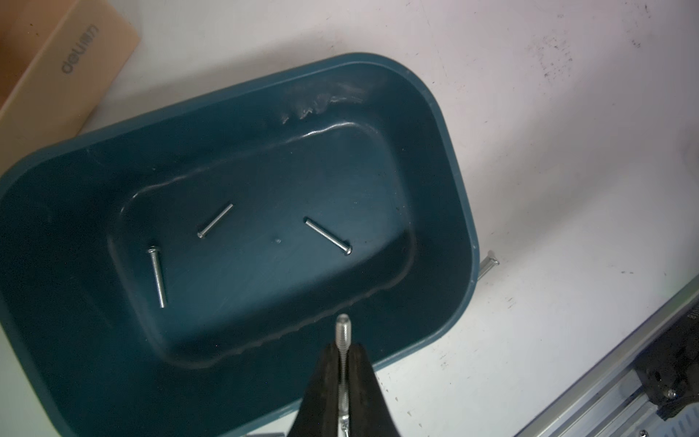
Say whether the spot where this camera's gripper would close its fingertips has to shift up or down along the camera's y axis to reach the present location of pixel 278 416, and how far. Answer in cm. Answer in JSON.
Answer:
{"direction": "down", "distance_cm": 5.6}

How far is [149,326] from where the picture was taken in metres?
0.182

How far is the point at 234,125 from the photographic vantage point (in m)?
0.151

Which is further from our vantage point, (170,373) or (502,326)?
(502,326)

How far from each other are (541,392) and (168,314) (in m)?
0.346

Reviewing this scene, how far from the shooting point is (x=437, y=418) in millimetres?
227

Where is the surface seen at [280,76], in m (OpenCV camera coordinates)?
(-0.034, -0.068, 0.127)

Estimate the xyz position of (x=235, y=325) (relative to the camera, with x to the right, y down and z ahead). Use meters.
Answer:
(-0.087, 0.081, 0.193)

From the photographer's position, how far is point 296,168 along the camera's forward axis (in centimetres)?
19.3

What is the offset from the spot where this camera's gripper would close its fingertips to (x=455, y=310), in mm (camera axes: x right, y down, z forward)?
(67, 4, 55)

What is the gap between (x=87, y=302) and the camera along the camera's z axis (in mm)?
148

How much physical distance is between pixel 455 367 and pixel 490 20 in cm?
29.2

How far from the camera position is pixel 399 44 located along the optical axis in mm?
201

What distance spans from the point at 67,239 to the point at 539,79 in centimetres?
37.2

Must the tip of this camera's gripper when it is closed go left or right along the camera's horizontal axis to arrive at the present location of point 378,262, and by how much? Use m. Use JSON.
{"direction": "right", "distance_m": 0.028}

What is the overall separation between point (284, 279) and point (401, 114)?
14.6 cm

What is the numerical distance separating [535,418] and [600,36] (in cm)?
35.0

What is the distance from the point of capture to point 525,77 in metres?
0.220

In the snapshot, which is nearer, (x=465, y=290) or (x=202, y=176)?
(x=465, y=290)

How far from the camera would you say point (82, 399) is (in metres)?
0.130

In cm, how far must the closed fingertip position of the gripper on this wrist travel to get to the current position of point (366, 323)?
8.8

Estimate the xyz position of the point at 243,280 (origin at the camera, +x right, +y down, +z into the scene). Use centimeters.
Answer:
(-8.0, 4.8, 19.2)

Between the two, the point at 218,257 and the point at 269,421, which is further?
the point at 218,257

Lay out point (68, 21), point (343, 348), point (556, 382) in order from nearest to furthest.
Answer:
point (343, 348), point (68, 21), point (556, 382)

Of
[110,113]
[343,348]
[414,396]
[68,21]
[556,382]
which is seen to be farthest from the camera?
[556,382]

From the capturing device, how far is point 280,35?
0.187 metres
